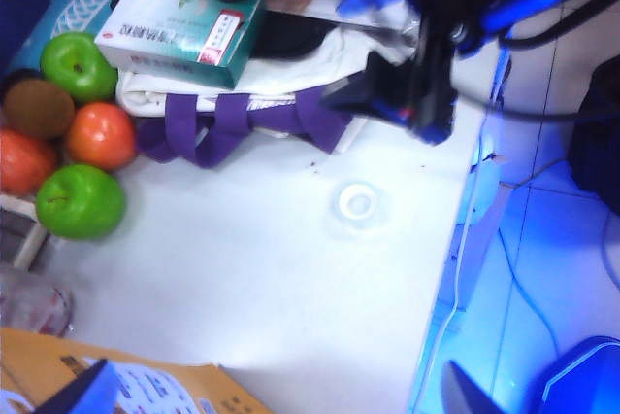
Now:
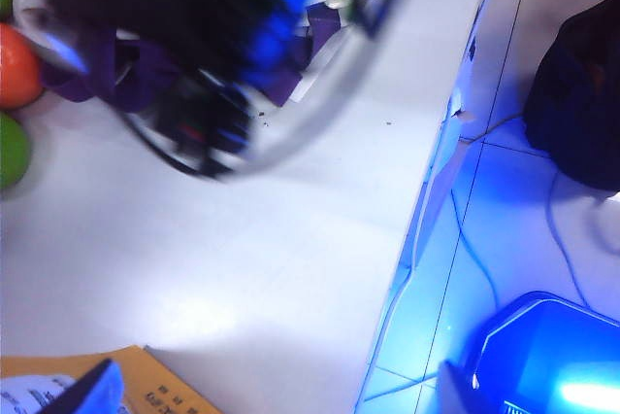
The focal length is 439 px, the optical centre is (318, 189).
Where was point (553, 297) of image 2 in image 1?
[614, 341]
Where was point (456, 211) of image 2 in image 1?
[507, 256]
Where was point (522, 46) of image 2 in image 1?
[561, 92]
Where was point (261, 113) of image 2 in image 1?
[312, 163]
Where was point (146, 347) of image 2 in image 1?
[219, 366]
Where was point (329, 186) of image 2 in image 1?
[372, 222]
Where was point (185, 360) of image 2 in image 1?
[253, 377]
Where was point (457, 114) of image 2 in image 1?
[491, 157]
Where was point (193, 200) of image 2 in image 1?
[257, 239]
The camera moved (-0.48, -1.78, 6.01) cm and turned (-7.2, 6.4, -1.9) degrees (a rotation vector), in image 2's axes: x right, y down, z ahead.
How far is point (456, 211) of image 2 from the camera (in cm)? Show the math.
Same point in image 1: (507, 256)
Lens distortion: small
Without the rotation = (507, 256) rotated by (7.2, -6.4, 1.9) degrees = (448, 204)
Parallax in x = 448 − 456 = -8 px, too small to triangulate
Estimated depth ≈ 109.4 cm
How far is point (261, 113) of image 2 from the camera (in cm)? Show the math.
Same point in image 1: (312, 163)
Lens distortion: small
Without the rotation = (312, 163) rotated by (7.2, -6.4, 1.9) degrees = (264, 105)
Parallax in y = 105 − 113 = -8 px, too small to triangulate
Estimated depth ≈ 39.7 cm
